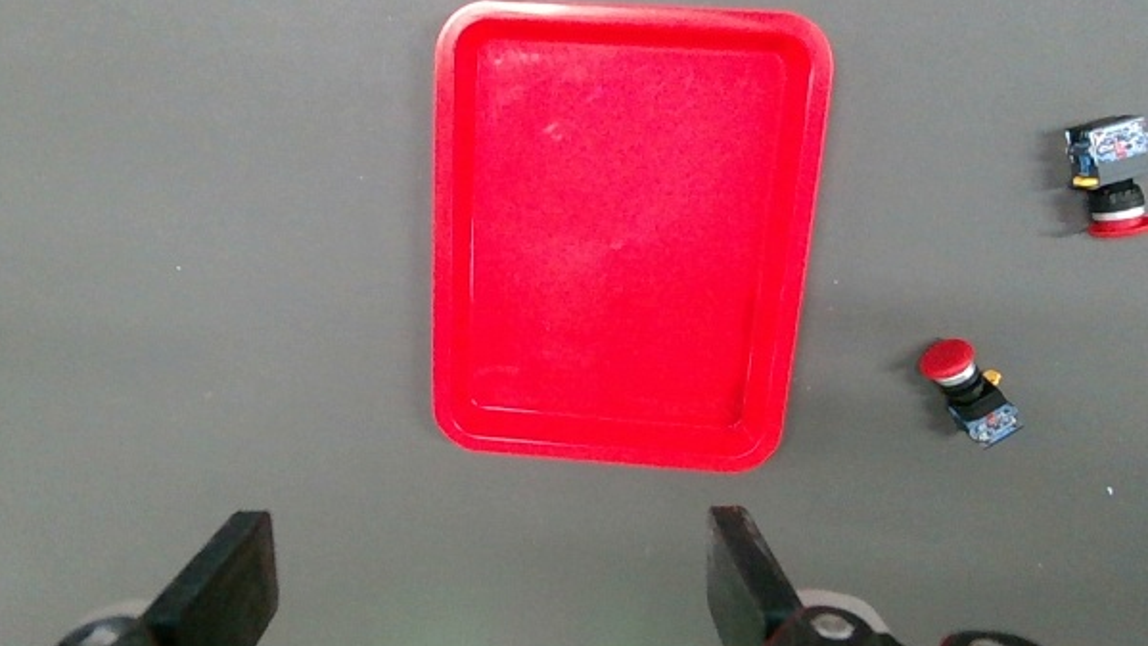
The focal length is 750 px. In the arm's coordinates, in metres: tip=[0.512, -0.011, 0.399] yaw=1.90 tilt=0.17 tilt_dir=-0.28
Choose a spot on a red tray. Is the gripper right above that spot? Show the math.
Red tray: at (627, 230)
Going straight down, the gripper lands at: (579, 236)
Gap right in the picture ≈ 0.035 m
Gap up in the picture ≈ 0.005 m
Picture right, in the arm's axes = (cos(yaw), sin(yaw)) = (cos(1.90), sin(1.90)) = (-0.323, 0.946)
Picture up, in the arm's axes = (-sin(yaw), cos(yaw)) = (-0.946, -0.323)
Move = gap right × picture right + gap up × picture up = 0.035 × (-0.323, 0.946) + 0.005 × (-0.946, -0.323) = (-0.016, 0.031) m
Goal = tip + move = (0.512, -0.011) + (-0.016, 0.031) = (0.496, 0.020) m
Length of the move = √((-0.016)² + 0.031²) = 0.035 m
Lined up (within 0.02 m)? 0.035 ≥ 0.02, so no
